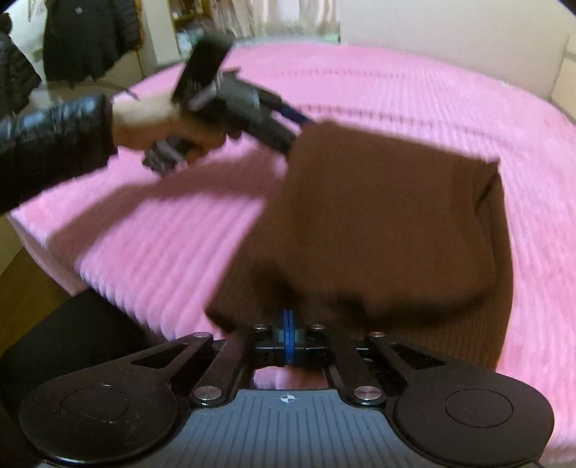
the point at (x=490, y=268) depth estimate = 16.8 cm
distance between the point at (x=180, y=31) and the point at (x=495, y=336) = 247.2 cm
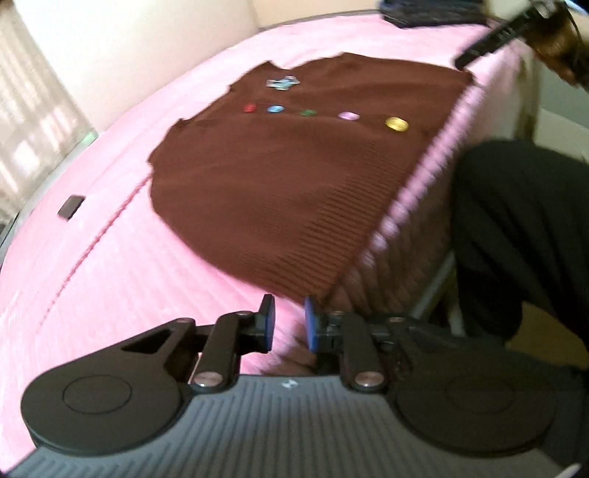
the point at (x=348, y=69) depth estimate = 41.1 cm
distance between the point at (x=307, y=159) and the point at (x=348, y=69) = 26.2 cm
